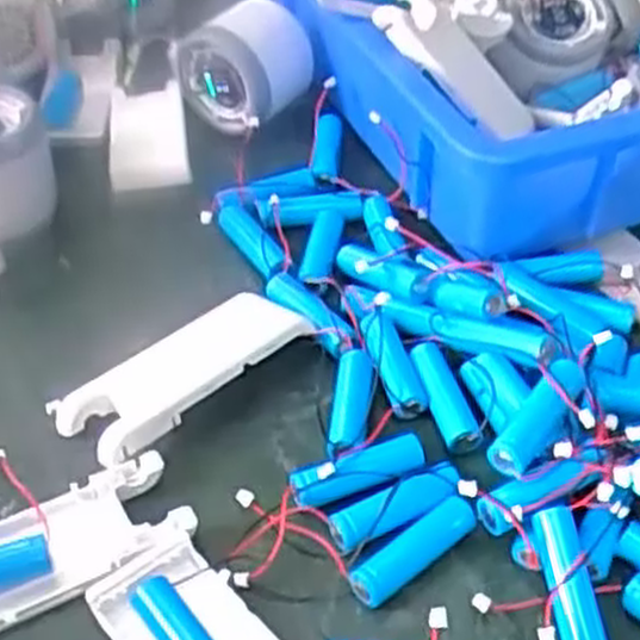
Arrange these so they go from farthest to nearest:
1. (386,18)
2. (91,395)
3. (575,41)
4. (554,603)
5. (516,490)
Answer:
(575,41), (386,18), (91,395), (516,490), (554,603)

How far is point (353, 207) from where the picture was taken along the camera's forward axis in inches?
18.33

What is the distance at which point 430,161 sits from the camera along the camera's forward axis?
0.434 meters

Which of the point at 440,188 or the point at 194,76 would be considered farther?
the point at 194,76

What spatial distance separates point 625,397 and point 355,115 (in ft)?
0.776

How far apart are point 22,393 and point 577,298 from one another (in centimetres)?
23.7

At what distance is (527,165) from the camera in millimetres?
387

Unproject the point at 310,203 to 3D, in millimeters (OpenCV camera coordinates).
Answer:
(-4, -56, 465)

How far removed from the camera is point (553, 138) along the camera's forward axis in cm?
38.0

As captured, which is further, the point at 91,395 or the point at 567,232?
the point at 567,232

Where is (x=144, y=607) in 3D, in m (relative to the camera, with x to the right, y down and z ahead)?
(-0.057, 0.093, 0.310)

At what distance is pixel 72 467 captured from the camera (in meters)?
0.359

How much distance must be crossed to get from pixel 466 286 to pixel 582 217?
78 mm

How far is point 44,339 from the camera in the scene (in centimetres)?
42.3

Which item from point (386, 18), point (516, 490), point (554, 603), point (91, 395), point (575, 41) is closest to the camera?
point (554, 603)

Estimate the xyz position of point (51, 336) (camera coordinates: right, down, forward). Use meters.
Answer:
(-0.116, 0.008, 0.423)

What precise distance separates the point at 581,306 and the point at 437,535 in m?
0.133

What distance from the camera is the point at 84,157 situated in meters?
0.501

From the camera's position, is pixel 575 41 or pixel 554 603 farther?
pixel 575 41

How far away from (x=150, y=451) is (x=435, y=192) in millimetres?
180

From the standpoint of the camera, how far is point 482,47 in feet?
1.622

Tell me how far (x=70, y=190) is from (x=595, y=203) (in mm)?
259

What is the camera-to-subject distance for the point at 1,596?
1.044 ft
